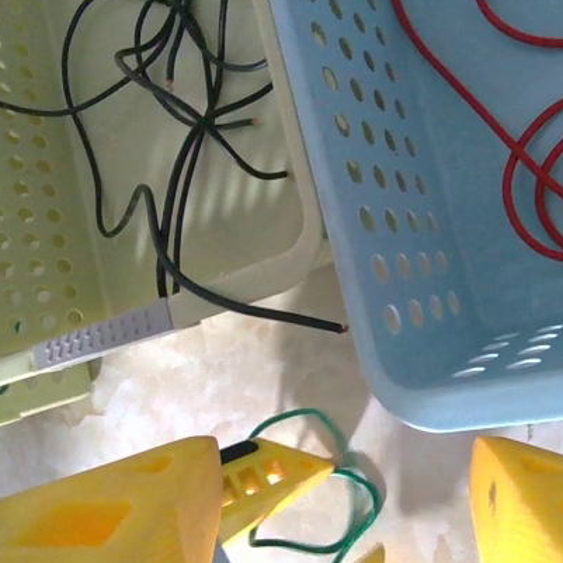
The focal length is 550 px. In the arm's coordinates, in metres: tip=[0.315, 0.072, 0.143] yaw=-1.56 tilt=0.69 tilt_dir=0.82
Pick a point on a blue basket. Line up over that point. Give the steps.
Blue basket: pixel (480, 333)
Where the gripper would land: (444, 403)
Error right in the image ≈ -0.013 m (measured parallel to the ground, though from here the point appears right of the landing spot)
Error up in the image ≈ 0.008 m
Image right, in the arm's axes = (cos(yaw), sin(yaw)) = (cos(-1.56), sin(-1.56)) = (0.011, -1.000)
Image up, in the arm's axes = (-sin(yaw), cos(yaw)) = (1.000, 0.011)
Move = error right × image right + error up × image up = -0.013 × (0.011, -1.000) + 0.008 × (1.000, 0.011) = (0.008, 0.013) m
Goal = tip + move = (0.315, 0.072) + (0.008, 0.013) = (0.323, 0.085) m
Length of the move = √(0.008² + 0.013²) = 0.015 m
Already lined up (within 0.02 m)? 0.015 < 0.02, so yes
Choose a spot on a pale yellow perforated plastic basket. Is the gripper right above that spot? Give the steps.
Pale yellow perforated plastic basket: pixel (7, 274)
Where the gripper would land: (444, 403)
Error right in the image ≈ -0.244 m
Error up in the image ≈ 0.029 m
Image right, in the arm's axes = (cos(yaw), sin(yaw)) = (cos(-1.56), sin(-1.56)) = (0.011, -1.000)
Image up, in the arm's axes = (-sin(yaw), cos(yaw)) = (1.000, 0.011)
Move = error right × image right + error up × image up = -0.244 × (0.011, -1.000) + 0.029 × (1.000, 0.011) = (0.026, 0.244) m
Goal = tip + move = (0.315, 0.072) + (0.026, 0.244) = (0.341, 0.316) m
Length of the move = √(0.026² + 0.244²) = 0.245 m
Lined up (within 0.02 m)? 0.245 ≥ 0.02, so no
